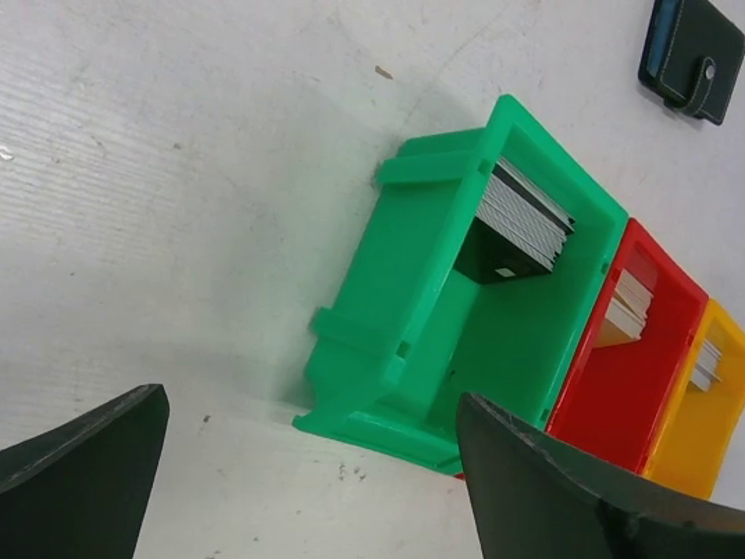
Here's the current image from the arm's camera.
Prompt: Seen through the back of a slide of this image, which side holds the black wallet, right or left?
Response: left

Prompt: Swiping the black wallet toward the gripper: right or left, from the camera's view?
Response: left

